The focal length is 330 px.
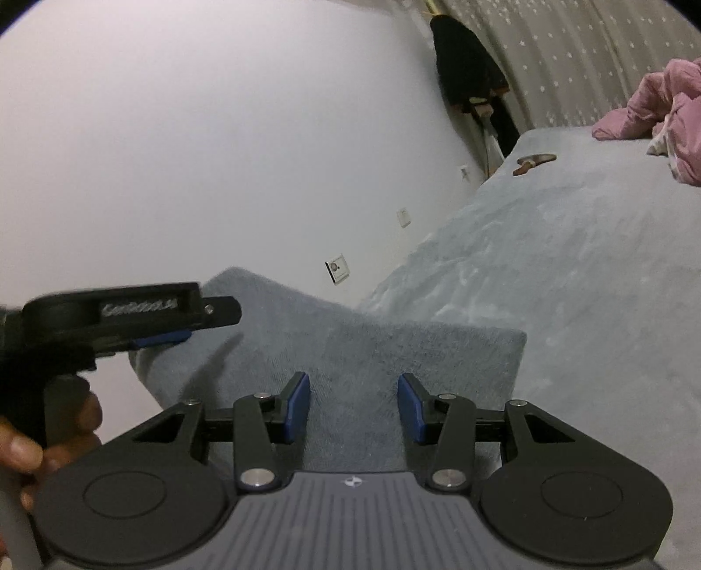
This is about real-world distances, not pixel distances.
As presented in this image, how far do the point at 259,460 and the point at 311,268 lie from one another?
1.14 meters

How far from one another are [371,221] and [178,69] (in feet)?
3.35

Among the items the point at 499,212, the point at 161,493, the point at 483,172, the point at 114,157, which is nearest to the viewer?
the point at 161,493

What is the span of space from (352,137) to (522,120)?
4.897 feet

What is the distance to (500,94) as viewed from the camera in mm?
1751

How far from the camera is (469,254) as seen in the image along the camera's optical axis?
408 millimetres

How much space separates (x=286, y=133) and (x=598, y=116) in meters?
2.09

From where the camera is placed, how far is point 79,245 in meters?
0.64

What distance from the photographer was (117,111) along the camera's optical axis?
664 mm

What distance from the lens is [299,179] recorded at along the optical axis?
1146 millimetres

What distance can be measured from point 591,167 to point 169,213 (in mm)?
1127

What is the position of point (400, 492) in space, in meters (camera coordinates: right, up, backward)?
(0.009, -0.035, -0.053)

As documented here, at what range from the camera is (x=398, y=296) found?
377 mm

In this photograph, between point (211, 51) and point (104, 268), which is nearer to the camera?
point (104, 268)

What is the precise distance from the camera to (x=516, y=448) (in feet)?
0.21

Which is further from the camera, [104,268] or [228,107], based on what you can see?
[228,107]

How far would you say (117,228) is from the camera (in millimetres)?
717

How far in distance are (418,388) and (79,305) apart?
137 millimetres

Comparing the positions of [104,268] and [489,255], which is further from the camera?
[104,268]

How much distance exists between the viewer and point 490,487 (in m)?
0.05

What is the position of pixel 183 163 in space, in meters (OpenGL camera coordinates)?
(-0.520, 0.435, -0.843)

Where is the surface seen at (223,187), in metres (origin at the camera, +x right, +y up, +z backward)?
(-0.412, 0.376, -0.943)

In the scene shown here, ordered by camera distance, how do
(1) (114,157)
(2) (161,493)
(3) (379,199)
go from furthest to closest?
(3) (379,199)
(1) (114,157)
(2) (161,493)
